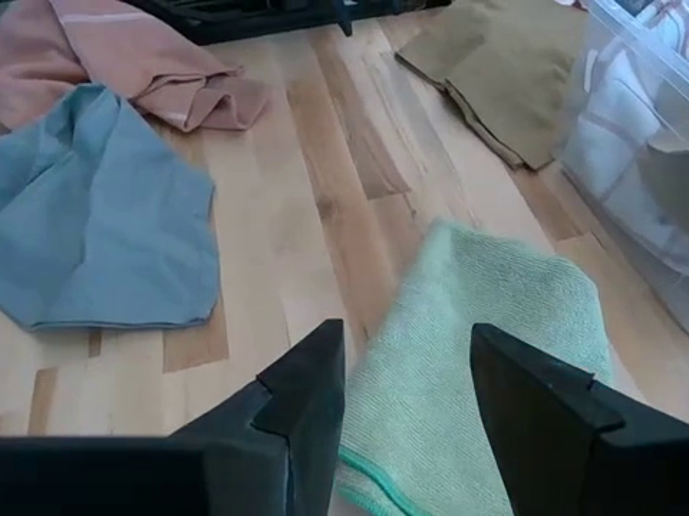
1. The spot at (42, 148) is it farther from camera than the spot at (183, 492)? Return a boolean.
true
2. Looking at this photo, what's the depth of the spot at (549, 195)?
approx. 40.2 cm
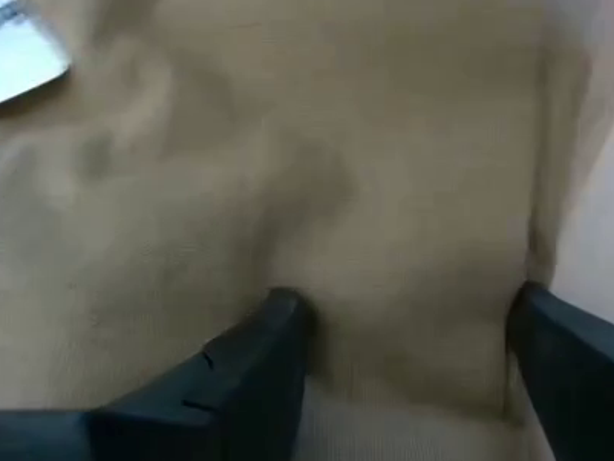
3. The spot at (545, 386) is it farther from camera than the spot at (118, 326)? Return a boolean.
false
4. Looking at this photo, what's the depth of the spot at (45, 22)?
approx. 12.8 cm
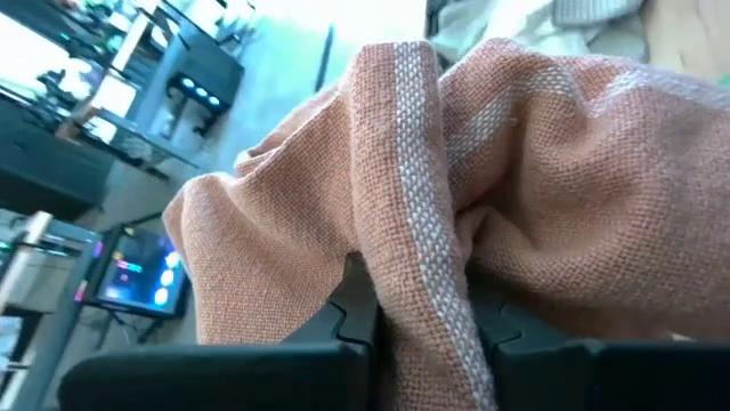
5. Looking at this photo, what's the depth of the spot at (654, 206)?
approx. 8.6 cm
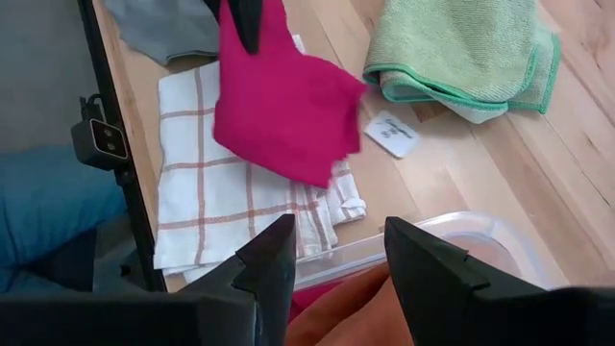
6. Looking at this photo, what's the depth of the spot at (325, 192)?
approx. 30.7 cm
